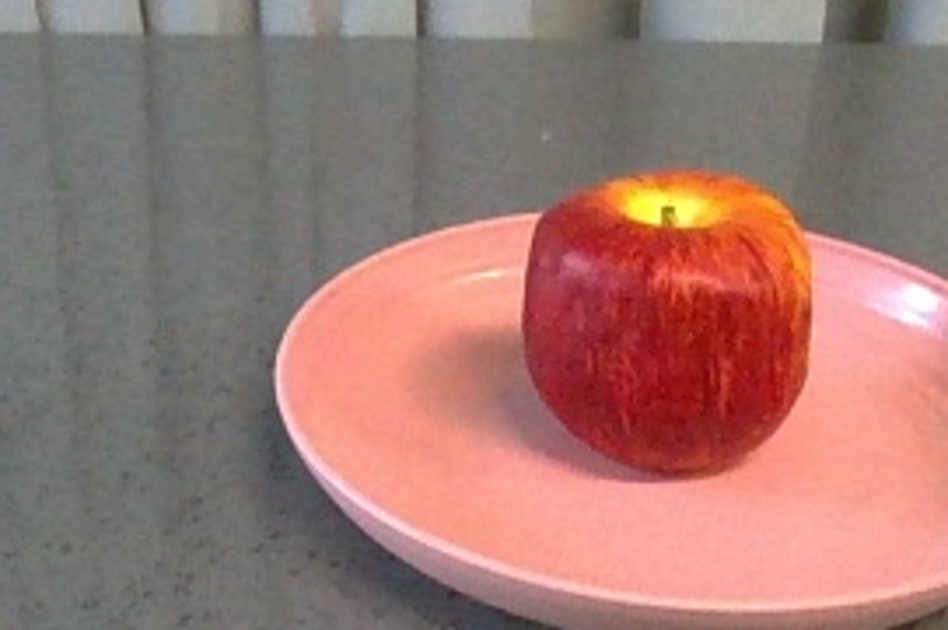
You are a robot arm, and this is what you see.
Any idea how wide the apple seen at (666, 323) is? Reply in plain English.

Maybe 6.6 cm.

From this vantage point, how far off is the apple seen at (666, 323)? Reply in plain English.

Approximately 30.8 cm.

